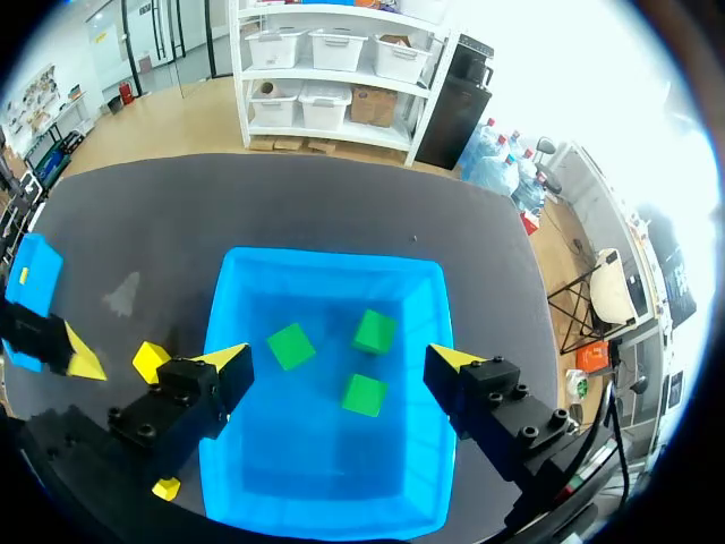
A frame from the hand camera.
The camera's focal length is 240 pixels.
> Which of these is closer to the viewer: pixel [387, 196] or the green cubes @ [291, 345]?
Closer: the green cubes @ [291, 345]
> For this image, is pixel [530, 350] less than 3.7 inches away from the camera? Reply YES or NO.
NO
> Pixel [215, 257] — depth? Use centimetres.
23.8 centimetres or so.
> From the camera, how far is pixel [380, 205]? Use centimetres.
Somewhere near 29.8 centimetres.
